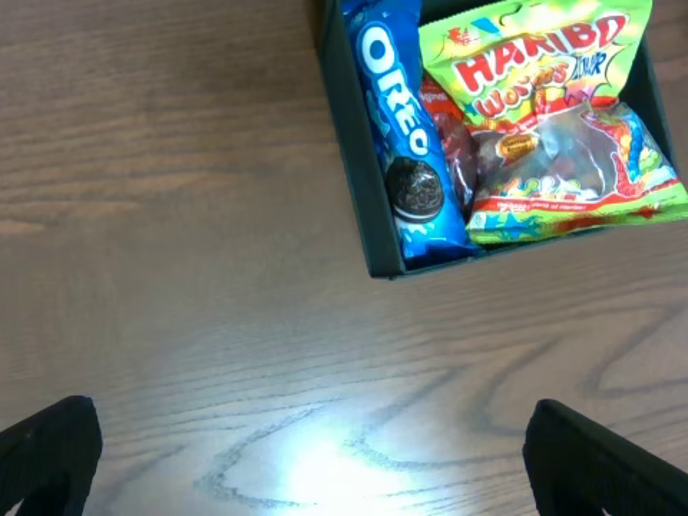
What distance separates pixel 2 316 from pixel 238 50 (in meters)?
0.27

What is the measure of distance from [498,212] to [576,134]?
63mm

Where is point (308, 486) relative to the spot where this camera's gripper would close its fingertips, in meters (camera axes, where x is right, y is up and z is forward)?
(-0.019, -0.138, 0.253)

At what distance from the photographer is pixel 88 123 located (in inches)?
13.12

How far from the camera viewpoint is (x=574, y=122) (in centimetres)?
28.9

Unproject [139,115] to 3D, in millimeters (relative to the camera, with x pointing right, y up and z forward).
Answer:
(-154, 108, 339)

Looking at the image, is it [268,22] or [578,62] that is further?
[268,22]

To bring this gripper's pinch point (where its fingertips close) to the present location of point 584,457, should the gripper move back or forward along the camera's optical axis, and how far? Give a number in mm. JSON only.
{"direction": "back", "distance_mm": 18}

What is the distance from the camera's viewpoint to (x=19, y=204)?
323mm

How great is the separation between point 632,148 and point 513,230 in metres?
0.08

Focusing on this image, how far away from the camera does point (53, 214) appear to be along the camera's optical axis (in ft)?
1.07

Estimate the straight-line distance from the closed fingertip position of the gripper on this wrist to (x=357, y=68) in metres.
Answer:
0.25

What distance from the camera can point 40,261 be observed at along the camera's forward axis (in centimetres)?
32.4

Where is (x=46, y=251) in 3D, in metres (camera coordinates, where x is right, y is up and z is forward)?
(-0.219, 0.005, 0.325)

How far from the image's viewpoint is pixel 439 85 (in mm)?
328

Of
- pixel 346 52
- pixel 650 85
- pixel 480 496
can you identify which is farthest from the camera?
pixel 480 496

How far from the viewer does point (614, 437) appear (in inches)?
3.02

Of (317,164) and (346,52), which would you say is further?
(317,164)

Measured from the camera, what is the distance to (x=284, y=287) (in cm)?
35.1

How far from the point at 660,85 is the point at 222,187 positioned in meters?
0.37

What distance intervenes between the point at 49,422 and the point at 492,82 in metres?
0.29

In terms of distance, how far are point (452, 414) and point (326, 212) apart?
0.18 metres

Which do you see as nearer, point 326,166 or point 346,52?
point 346,52

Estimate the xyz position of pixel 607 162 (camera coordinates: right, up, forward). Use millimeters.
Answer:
(154, 56, 285)

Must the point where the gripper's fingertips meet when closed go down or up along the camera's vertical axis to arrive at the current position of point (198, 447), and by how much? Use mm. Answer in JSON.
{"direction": "down", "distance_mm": 107}

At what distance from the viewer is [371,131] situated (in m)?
0.30

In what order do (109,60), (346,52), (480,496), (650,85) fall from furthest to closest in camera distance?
1. (480,496)
2. (109,60)
3. (650,85)
4. (346,52)
